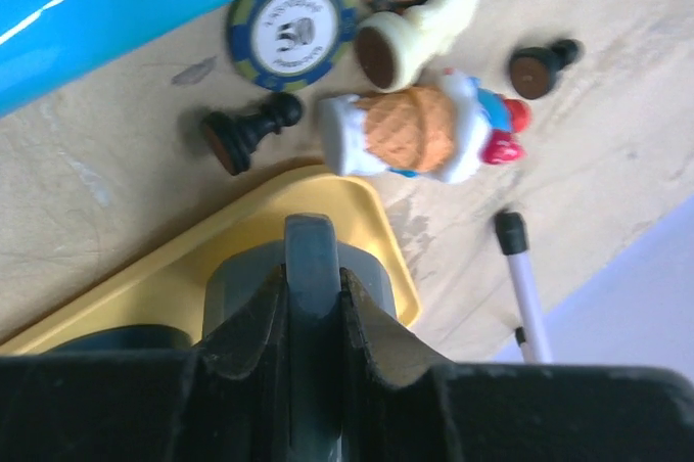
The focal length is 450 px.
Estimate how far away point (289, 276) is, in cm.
11.9
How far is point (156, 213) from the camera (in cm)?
16.5
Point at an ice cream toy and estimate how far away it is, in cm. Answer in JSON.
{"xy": [431, 130], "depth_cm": 14.9}
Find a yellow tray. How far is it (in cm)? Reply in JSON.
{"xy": [151, 293], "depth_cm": 19.4}
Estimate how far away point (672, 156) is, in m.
0.360
